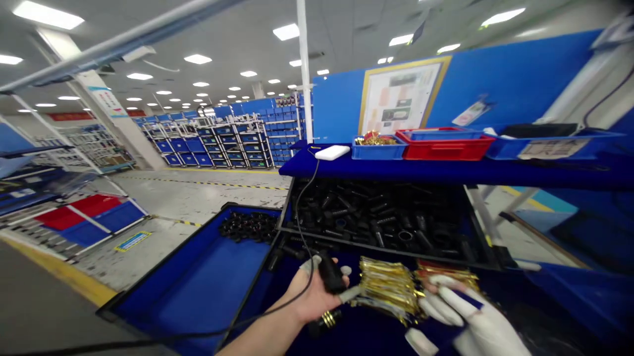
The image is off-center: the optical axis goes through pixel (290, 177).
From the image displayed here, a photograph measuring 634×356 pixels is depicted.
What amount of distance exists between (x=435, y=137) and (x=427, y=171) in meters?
0.209

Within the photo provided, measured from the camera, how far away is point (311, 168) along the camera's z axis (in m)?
0.681

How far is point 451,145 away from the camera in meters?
0.402

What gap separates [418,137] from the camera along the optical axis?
43.5 cm

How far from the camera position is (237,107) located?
5089mm

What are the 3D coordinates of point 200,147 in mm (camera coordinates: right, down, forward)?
(-2577, -1131, 4447)

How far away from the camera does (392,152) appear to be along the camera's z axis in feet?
1.518

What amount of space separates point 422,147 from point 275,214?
713mm

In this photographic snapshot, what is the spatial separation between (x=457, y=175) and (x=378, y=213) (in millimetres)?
312

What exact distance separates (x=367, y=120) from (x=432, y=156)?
1.059 ft

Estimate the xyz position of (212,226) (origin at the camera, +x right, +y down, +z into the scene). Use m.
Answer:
(-0.407, 0.344, 0.817)

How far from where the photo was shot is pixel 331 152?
1.768ft

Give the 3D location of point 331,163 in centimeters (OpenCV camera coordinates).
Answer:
(18.4, -8.2, 68.4)

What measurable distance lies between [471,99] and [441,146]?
0.347 m

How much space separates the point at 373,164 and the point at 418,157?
0.175 m

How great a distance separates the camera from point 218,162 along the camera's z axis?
455.0 cm

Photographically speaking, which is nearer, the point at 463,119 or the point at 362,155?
the point at 362,155

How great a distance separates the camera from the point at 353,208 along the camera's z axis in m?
0.588

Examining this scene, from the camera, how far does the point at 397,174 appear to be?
0.595 meters
